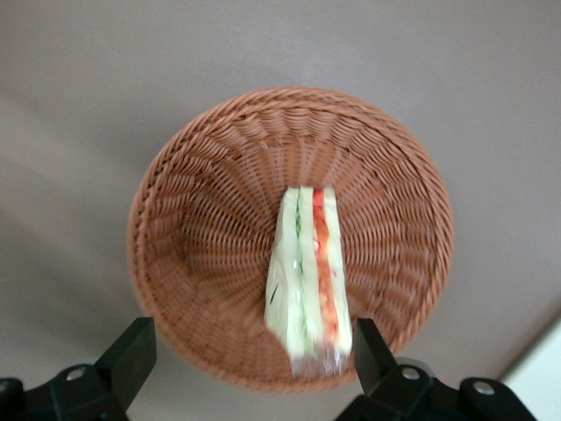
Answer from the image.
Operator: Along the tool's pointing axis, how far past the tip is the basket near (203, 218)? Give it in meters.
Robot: Roughly 0.182 m ahead of the tips.
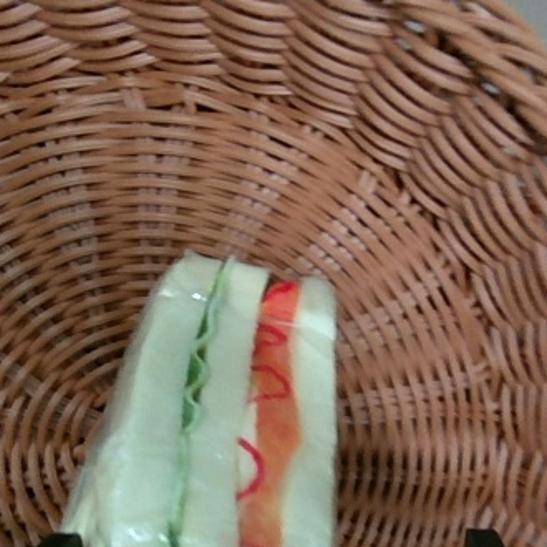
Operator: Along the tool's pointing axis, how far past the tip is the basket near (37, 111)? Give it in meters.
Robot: Roughly 0.035 m ahead of the tips.
